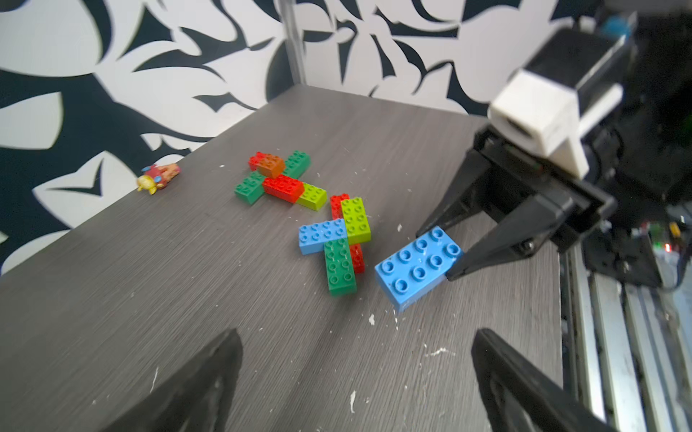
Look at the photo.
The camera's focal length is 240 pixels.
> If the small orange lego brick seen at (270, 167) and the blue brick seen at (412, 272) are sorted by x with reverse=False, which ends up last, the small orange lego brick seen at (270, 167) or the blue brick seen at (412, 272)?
the blue brick
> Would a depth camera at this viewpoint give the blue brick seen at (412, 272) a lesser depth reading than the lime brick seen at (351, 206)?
yes
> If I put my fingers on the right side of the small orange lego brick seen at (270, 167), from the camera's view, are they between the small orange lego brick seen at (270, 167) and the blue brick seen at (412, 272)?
yes
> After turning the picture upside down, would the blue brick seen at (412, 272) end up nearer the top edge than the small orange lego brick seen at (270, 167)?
yes
